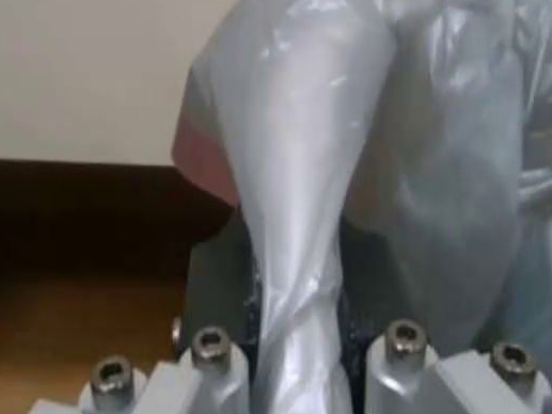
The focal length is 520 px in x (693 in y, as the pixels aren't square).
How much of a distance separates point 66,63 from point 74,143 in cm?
3.9

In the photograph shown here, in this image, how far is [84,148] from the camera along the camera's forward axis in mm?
317

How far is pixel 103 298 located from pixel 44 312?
6.2 cm

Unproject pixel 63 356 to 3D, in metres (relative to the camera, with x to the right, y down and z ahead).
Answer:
(-0.211, 0.112, 0.503)

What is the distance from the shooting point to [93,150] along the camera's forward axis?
1.047ft

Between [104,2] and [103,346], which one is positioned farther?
[103,346]

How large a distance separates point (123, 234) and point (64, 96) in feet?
1.19

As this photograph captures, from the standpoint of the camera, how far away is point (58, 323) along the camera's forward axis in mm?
530

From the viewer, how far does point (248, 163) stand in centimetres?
12.0

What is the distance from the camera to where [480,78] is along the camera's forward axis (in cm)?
14.3

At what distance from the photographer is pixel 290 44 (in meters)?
0.12

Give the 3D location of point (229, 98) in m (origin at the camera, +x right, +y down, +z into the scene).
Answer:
(-0.012, -0.020, 0.130)

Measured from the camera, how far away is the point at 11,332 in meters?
0.51

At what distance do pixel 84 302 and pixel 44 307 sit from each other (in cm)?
4.2

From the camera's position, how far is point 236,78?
129mm

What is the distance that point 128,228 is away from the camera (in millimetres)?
661

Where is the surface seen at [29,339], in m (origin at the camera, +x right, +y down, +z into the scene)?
(-0.249, 0.101, 0.509)

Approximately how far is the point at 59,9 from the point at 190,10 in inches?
2.93

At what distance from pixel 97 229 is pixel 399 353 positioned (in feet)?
1.98

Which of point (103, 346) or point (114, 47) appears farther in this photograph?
point (103, 346)
